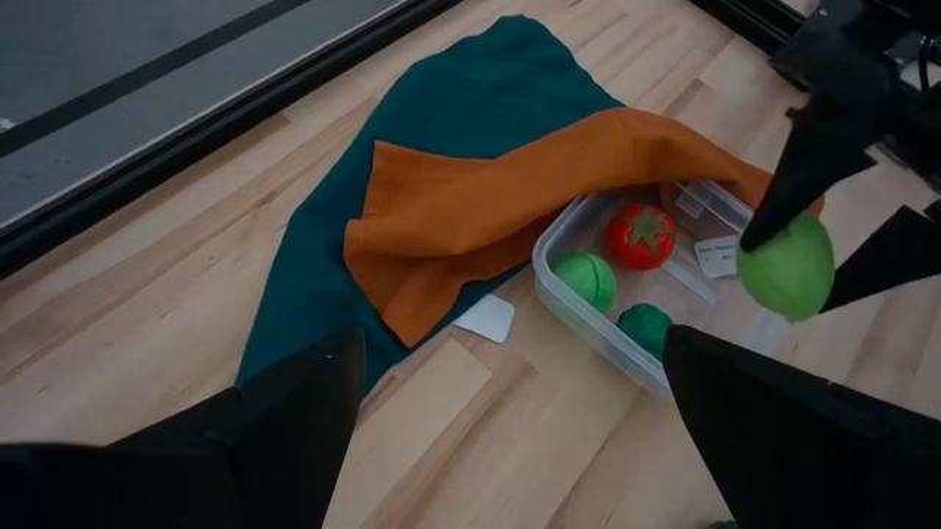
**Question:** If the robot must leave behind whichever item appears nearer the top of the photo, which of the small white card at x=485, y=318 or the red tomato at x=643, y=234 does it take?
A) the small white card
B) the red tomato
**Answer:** A) the small white card

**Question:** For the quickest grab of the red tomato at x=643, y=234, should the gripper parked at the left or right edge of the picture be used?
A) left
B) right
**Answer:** B) right

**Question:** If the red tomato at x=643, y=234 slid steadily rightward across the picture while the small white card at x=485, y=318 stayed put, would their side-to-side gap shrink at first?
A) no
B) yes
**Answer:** A) no

